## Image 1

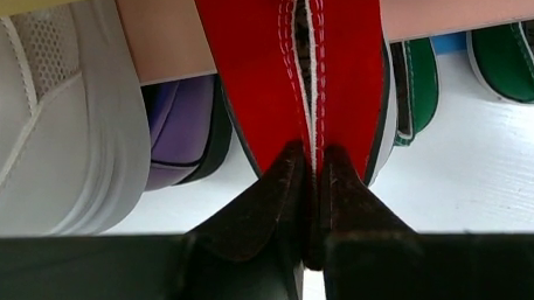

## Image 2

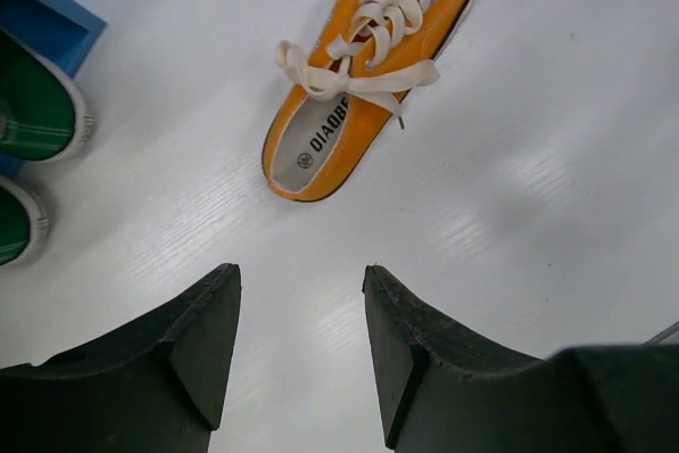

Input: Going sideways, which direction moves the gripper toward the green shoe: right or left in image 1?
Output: right
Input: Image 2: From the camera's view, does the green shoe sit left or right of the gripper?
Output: left
